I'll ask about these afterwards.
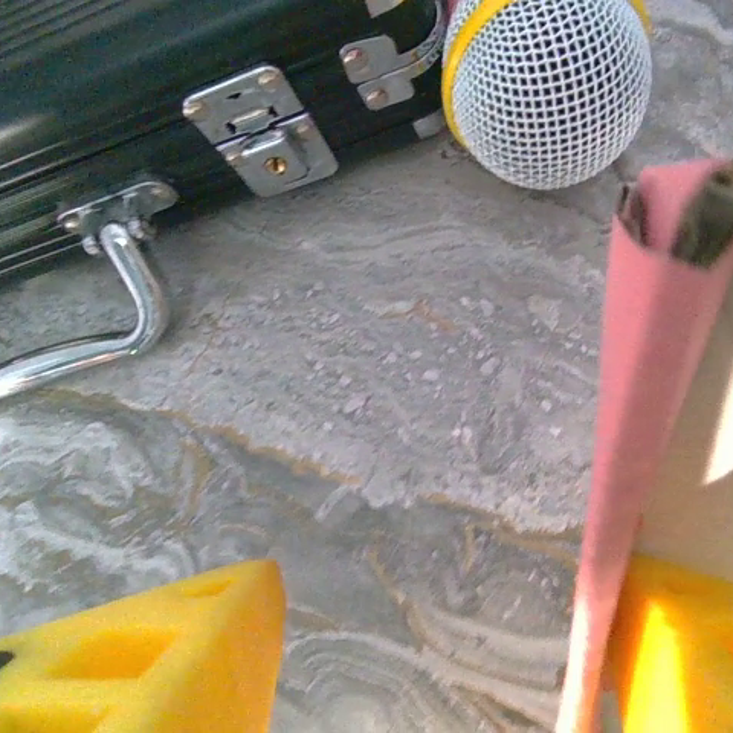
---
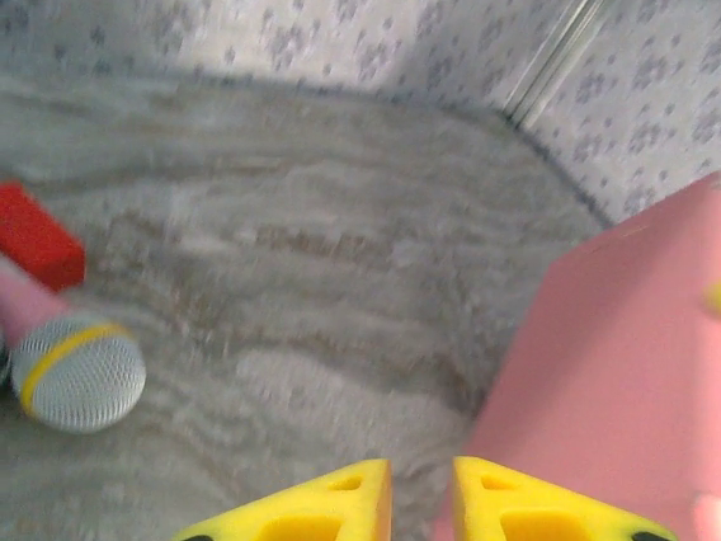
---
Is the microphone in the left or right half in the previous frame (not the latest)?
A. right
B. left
A
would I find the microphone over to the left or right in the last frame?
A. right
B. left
B
